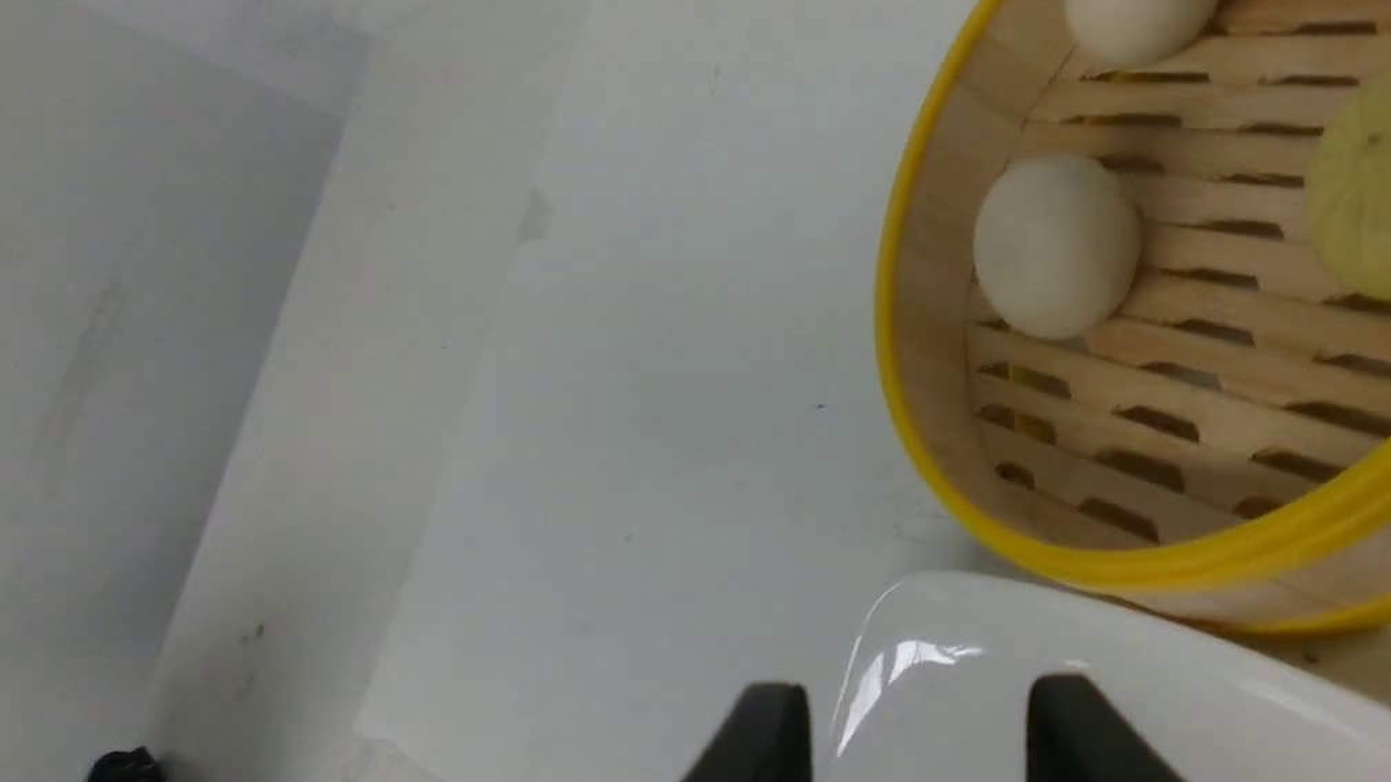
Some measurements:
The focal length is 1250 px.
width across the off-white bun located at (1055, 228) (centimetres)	4.7
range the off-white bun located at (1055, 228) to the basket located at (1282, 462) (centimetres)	9.2
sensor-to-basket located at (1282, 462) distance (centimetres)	31.2
